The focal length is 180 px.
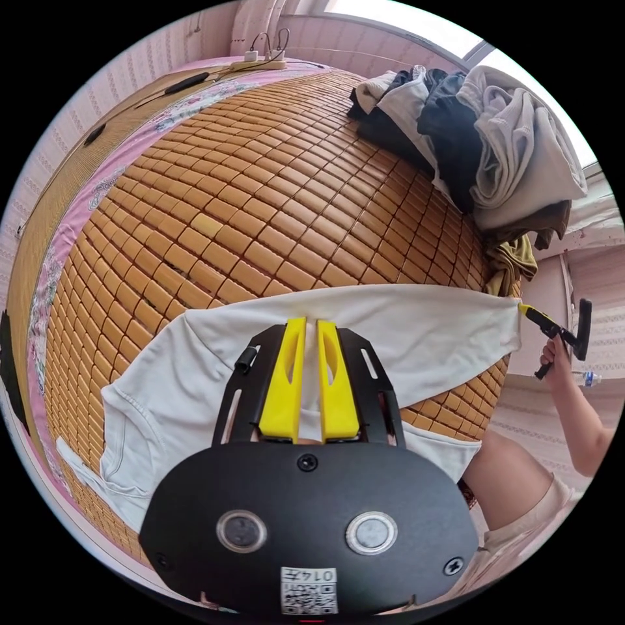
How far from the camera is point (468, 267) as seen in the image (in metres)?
0.252

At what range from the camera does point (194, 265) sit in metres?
0.172

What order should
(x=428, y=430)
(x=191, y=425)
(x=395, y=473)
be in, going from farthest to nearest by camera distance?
1. (x=428, y=430)
2. (x=191, y=425)
3. (x=395, y=473)

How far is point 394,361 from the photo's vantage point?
19.7cm

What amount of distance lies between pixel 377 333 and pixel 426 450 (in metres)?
0.203

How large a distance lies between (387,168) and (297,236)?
0.225 metres

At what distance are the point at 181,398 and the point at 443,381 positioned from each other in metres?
0.328

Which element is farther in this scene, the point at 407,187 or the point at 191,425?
the point at 407,187

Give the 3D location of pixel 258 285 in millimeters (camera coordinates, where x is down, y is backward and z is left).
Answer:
(-35, -184, 60)

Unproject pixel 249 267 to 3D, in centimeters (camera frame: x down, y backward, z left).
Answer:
(-5.5, -18.4, 7.1)

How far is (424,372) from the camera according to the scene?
0.206m

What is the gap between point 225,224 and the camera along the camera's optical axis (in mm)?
182

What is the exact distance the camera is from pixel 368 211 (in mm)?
220

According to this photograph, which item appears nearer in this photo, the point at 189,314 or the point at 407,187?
the point at 189,314

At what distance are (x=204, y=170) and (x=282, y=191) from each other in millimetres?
129

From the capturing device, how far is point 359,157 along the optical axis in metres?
0.230

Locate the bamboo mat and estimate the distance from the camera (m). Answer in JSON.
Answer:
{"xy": [260, 189], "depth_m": 0.193}

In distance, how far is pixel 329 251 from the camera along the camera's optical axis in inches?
7.97
